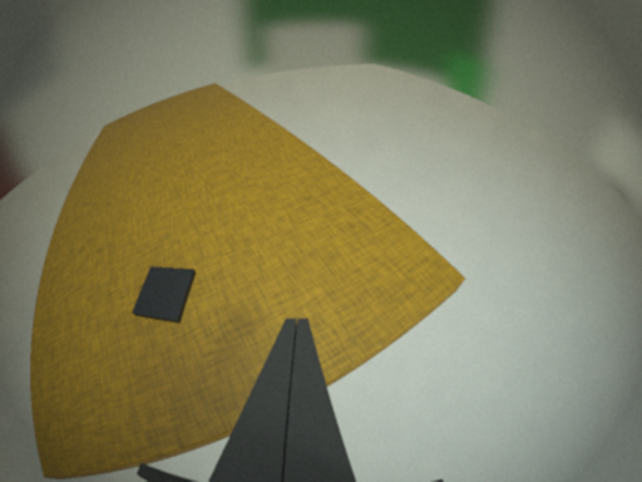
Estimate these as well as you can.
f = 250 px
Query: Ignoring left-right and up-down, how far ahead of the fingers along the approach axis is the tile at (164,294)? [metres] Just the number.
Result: 0.071
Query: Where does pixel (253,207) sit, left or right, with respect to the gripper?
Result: left
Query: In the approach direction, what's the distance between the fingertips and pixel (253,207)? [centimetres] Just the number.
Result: 19.6
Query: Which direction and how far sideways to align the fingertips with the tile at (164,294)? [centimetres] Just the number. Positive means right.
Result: -14.3
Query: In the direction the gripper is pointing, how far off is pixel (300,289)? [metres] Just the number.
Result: 0.087
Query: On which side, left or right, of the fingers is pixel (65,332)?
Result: left
